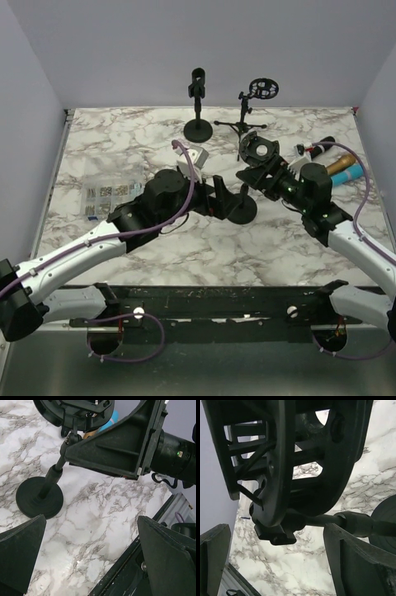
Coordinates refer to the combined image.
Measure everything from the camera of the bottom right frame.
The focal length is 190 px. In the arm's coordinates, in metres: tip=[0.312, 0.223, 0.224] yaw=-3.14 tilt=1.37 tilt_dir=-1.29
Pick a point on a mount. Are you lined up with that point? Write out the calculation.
Mount: pixel (288, 443)
Going straight down, the gripper lands at: (280, 528)
Gap right in the image ≈ 0.077 m
Gap up in the image ≈ 0.010 m
Image right, in the arm's axes = (cos(yaw), sin(yaw)) = (cos(-3.14), sin(-3.14)) = (-1.000, -0.002)
Image up, in the arm's axes = (-sin(yaw), cos(yaw)) = (0.002, -1.000)
Move = gap right × image right + gap up × image up = 0.077 × (-1.000, -0.002) + 0.010 × (0.002, -1.000) = (-0.077, -0.010) m
Target = tip + move = (0.312, 0.223) + (-0.077, -0.010) = (0.235, 0.213) m
Length of the move = √((-0.077)² + (-0.010)²) = 0.078 m
Lined up (within 0.02 m)? 0.078 ≥ 0.02, so no
